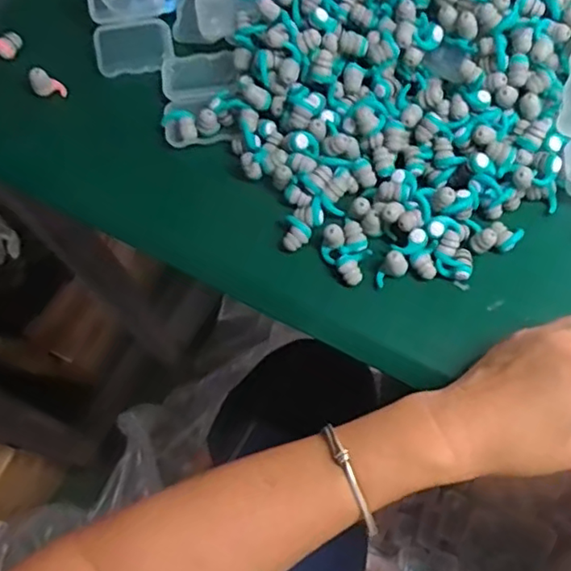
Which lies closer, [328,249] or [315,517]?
[315,517]

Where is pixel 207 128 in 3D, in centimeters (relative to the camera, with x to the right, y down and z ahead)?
(-5.1, -10.6, 42.8)

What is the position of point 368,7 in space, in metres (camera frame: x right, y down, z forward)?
(0.058, -0.188, 0.419)

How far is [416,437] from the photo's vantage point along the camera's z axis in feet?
0.93

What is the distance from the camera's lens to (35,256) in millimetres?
885

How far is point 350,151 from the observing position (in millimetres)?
404

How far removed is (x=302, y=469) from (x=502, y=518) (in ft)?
1.58

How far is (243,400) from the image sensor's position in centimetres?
61.4

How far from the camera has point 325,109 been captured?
0.41 m

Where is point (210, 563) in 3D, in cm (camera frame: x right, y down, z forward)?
(-3.6, 13.4, 28.3)

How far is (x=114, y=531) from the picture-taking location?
28.8 centimetres

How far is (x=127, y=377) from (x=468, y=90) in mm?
790

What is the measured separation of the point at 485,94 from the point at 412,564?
50.0 centimetres

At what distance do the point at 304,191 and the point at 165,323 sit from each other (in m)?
0.65

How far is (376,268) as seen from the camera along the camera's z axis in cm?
37.9

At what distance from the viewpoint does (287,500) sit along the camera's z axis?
0.28 m

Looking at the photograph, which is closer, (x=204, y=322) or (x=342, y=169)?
(x=342, y=169)

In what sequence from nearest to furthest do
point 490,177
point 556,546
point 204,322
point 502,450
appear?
point 502,450 → point 490,177 → point 556,546 → point 204,322

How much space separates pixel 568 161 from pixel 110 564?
0.35m

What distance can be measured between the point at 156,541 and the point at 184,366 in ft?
2.61

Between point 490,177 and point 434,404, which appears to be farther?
point 490,177

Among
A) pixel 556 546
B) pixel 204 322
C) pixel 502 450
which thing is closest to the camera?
pixel 502 450

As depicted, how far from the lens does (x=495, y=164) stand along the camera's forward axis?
37.6 cm
